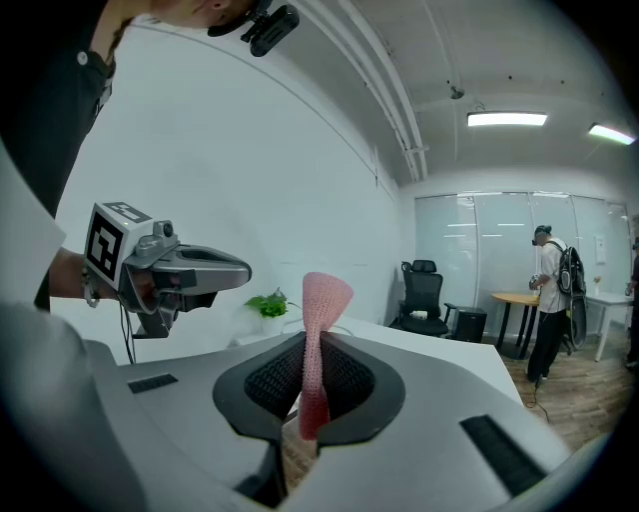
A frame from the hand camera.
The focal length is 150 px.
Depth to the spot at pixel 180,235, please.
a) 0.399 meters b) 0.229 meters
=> a
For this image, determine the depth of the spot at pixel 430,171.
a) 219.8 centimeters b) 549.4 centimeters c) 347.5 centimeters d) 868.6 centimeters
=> a
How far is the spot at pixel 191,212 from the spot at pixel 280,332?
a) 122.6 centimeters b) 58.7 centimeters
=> b
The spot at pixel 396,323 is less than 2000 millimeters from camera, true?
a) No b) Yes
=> a
